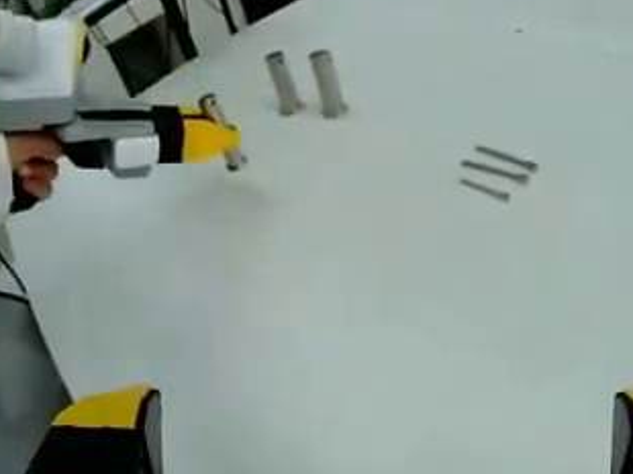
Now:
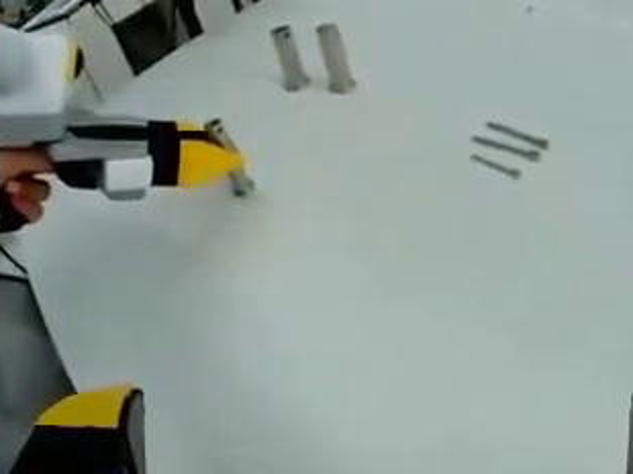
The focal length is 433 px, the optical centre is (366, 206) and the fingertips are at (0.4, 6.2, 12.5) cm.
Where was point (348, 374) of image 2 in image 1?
[340, 390]
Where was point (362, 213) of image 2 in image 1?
[355, 236]
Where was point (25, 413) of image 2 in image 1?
[26, 429]
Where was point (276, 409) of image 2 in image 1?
[273, 423]
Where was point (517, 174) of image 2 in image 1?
[506, 197]
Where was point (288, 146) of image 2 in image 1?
[283, 168]
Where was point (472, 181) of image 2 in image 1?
[461, 204]
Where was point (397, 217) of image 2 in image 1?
[388, 240]
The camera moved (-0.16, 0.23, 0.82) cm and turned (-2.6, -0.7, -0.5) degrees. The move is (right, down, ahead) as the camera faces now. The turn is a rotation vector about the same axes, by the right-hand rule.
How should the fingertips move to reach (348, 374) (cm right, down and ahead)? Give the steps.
Match in image 1: (340, 390)
Lens distortion: small
Corrected for the turn = (340, 390) rotated by (2.6, 0.7, 0.5) degrees = (344, 367)
Shift in y = 367 - 374 = -7 px, too small to triangulate
Depth by eye: about 20.2 cm
Right of the camera: about -0.9 cm
Down from the camera: about 8.3 cm
Offset = (right, down, depth) - fingertips = (-0.9, 8.3, 20.2) - (0.4, 6.2, 12.5) = (-1.3, 2.1, 7.7) cm
Would the fingertips close on that exact spot? no
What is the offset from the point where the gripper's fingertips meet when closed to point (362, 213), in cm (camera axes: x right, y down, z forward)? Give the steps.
Match in image 1: (355, 236)
Lens distortion: small
Corrected for the turn = (355, 236) rotated by (2.6, 0.7, 0.5) degrees = (360, 216)
Shift in y = 216 - 213 = 3 px, too small to triangulate
Depth by eye: about 28.0 cm
Right of the camera = (x - centre x) * depth / focal length = (362 - 366) * 28.0 / 433 = -0.3 cm
Down from the camera = (y - centre y) * depth / focal length = (213 - 206) * 28.0 / 433 = 0.5 cm
Offset = (right, down, depth) - fingertips = (-0.3, 0.5, 28.0) - (0.4, 6.2, 12.5) = (-0.7, -5.7, 15.5) cm
Would the fingertips close on that exact spot? no
